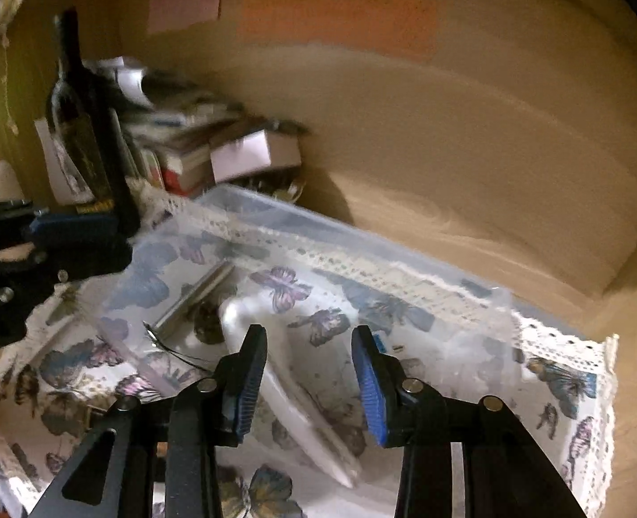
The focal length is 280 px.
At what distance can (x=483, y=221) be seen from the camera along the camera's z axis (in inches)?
10.08

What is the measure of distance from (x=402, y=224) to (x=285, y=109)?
0.185 metres

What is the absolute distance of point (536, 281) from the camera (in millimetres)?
257

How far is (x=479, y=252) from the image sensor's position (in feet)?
0.910

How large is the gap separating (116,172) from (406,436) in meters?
0.328

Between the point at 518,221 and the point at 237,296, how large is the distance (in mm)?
293

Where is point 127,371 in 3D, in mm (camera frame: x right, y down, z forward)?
(-147, 87, 163)

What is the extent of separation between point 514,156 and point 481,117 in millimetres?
49

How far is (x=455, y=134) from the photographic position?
219 millimetres

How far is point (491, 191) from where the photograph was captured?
23.4 cm

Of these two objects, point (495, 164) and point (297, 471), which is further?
point (495, 164)

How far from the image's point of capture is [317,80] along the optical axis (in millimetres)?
239

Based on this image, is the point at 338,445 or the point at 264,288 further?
the point at 264,288

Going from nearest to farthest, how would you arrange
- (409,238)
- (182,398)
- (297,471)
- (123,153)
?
(182,398), (297,471), (123,153), (409,238)

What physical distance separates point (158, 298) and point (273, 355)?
11.8 centimetres

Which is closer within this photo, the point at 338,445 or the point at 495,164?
the point at 338,445

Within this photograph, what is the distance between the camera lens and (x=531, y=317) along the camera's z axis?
22.2 centimetres

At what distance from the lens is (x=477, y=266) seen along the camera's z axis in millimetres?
288

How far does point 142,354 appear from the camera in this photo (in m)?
0.176

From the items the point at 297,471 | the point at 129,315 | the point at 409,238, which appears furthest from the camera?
the point at 409,238

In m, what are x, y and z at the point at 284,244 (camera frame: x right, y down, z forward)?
(-0.033, -0.014, 0.266)

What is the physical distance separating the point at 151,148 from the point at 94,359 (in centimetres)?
20.9

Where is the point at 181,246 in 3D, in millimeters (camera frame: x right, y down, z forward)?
(-142, -14, 260)
